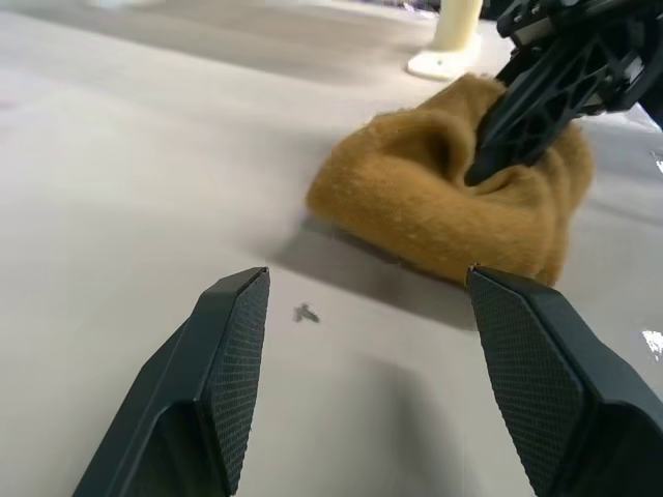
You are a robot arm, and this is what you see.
Under 8 centimeters from the camera, point column 651, row 236?
Options: Yes | No
No
So how far away from us is point column 393, row 322 in this picture?
Options: 6 centimeters | 13 centimeters
13 centimeters
How far off is point column 625, row 216 from whoever took this picture?
Options: 18 centimeters | 8 centimeters
18 centimeters
please estimate depth for point column 478, row 214
Options: 13 centimeters | 20 centimeters
13 centimeters
